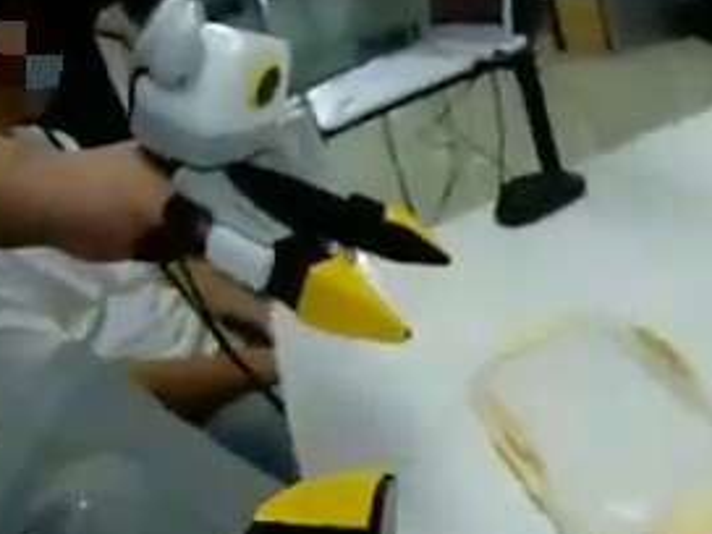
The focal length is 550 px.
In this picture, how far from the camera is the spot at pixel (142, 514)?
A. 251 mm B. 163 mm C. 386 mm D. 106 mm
A.
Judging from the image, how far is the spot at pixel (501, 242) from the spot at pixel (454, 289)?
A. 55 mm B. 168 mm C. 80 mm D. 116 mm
C.
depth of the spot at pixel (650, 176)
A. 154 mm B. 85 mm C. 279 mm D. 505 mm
D.
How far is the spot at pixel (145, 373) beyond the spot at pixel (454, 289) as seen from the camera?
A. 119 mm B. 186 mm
B.
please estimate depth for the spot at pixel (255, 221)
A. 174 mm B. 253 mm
B.
